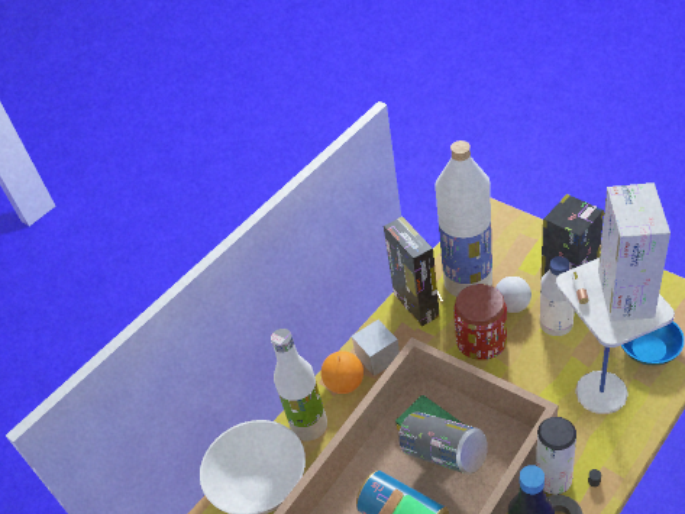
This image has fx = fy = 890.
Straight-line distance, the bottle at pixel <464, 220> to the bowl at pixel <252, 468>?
0.51 m
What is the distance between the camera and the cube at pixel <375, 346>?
1.45 m
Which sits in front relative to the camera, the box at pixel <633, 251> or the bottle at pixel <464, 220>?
the box
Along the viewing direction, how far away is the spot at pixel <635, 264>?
1.10 m
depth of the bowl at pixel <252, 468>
1.39 m
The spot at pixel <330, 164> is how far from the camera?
1.70 m
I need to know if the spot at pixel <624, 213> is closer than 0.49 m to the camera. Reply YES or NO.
NO
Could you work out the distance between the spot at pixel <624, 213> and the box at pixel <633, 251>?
0.05 m
